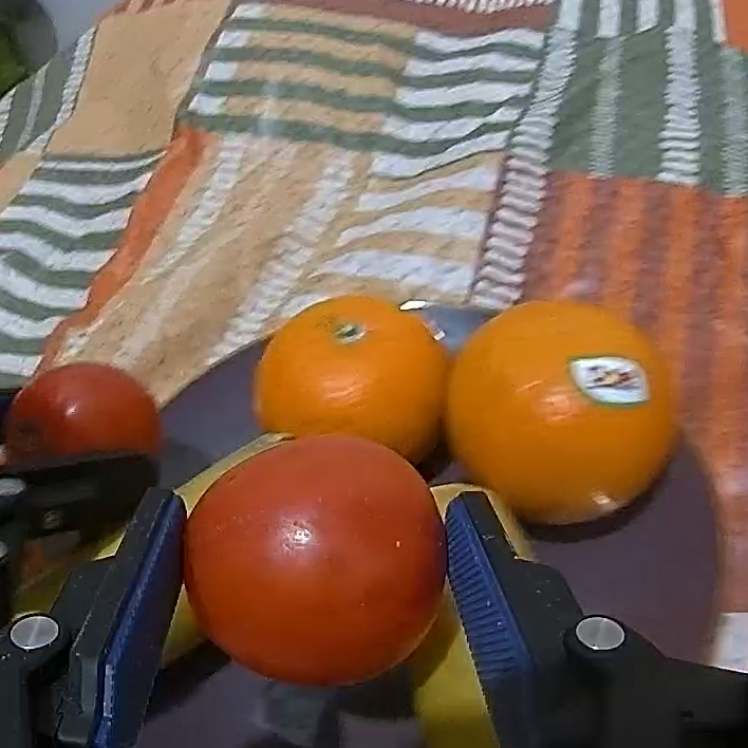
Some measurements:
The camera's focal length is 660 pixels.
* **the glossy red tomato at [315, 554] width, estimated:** 0.042 meters.
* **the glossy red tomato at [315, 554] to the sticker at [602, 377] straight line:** 0.096 meters.
